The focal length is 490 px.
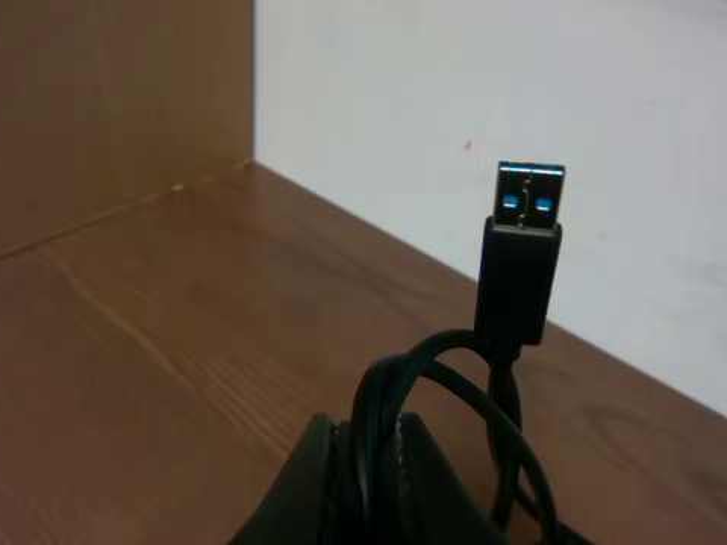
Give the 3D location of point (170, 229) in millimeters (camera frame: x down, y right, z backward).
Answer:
(-57, -254, -648)

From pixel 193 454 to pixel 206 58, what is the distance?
1.646ft

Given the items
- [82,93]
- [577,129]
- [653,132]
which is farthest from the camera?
[82,93]

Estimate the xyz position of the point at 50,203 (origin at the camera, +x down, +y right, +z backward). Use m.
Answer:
(-0.081, -0.367, -0.577)

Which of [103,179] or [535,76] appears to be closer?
[535,76]

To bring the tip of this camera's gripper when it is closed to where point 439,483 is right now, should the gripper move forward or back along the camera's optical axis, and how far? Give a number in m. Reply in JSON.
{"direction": "back", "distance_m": 0.027}

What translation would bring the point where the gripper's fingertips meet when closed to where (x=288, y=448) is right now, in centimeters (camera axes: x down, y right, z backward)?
(12.0, -6.5, -33.2)

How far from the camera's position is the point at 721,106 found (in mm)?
415

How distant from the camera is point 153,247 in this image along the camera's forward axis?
0.61m

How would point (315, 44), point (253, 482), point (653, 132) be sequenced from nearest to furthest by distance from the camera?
1. point (253, 482)
2. point (653, 132)
3. point (315, 44)

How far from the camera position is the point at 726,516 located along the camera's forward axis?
0.43 m

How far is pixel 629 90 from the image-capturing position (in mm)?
453

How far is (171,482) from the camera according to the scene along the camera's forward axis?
39.2 centimetres

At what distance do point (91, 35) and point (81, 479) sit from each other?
0.44m

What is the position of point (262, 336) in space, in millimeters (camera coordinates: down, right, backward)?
(68, -107, -524)

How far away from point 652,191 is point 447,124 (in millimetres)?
233

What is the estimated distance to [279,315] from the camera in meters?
0.55

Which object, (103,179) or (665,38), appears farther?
(103,179)

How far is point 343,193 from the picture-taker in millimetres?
735

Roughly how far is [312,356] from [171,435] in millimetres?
153

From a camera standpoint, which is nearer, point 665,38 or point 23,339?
point 665,38

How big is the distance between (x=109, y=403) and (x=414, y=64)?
482mm

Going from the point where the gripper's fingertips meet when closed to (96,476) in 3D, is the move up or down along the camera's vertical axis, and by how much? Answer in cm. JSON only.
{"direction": "down", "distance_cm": 12.7}

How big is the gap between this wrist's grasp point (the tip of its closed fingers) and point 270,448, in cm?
36.0

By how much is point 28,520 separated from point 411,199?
0.52m

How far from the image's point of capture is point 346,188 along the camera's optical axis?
0.73 metres

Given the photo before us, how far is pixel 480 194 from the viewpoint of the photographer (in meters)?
0.60
